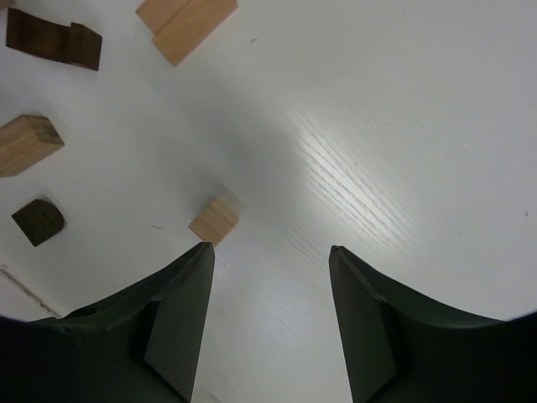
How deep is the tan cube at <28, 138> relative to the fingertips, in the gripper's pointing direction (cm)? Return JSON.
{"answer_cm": 13.9}
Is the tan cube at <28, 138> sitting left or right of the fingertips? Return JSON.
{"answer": "left"}
